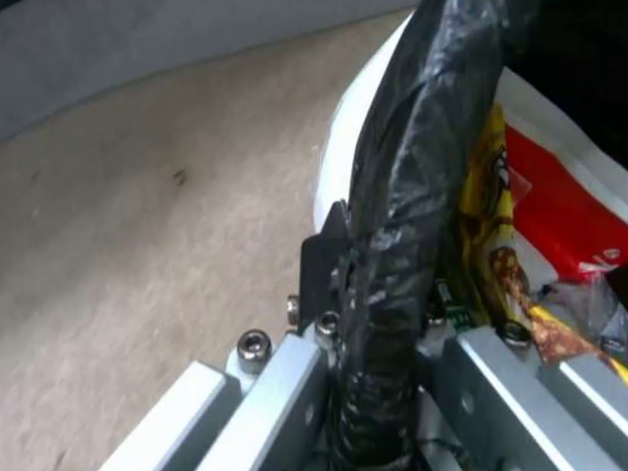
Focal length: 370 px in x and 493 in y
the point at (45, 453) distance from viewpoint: 38.3 cm
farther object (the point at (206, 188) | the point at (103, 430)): The point at (206, 188)
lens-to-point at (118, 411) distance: 39.1 cm
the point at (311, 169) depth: 45.2 cm
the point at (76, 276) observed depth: 44.1 cm
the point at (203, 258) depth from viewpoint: 43.2 cm
